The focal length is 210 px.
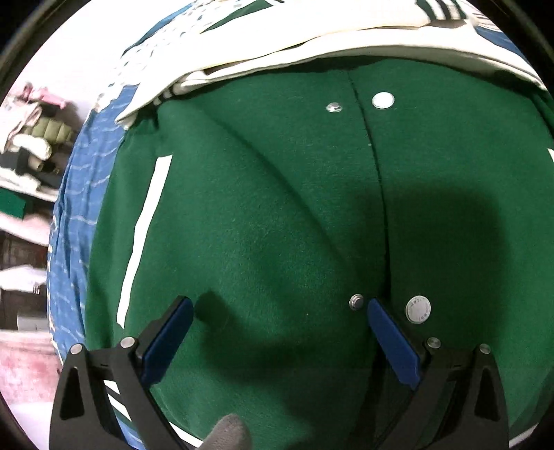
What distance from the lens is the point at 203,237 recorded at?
126 millimetres

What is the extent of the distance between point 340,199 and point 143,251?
14.8 centimetres

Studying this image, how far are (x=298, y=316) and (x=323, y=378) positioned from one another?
4.0 cm

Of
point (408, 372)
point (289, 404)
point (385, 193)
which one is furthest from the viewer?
point (385, 193)

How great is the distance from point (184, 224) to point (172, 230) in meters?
0.013

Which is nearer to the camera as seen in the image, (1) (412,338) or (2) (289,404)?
(1) (412,338)

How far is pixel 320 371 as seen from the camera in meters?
0.096

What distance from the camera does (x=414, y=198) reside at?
0.107 m

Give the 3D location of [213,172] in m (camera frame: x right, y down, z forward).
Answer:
(-0.045, -0.043, 0.135)

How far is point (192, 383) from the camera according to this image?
103 millimetres

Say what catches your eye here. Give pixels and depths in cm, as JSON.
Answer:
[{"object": "green felt jacket", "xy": [260, 225], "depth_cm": 11.8}]

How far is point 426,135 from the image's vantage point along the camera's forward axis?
0.355 ft

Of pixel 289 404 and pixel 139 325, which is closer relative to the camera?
pixel 289 404

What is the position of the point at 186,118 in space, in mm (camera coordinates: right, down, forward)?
(-86, -108, 161)

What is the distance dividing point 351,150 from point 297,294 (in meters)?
0.097

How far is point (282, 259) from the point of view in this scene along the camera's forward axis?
11.3 centimetres

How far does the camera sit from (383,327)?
85mm

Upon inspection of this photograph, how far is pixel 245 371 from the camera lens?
0.330ft
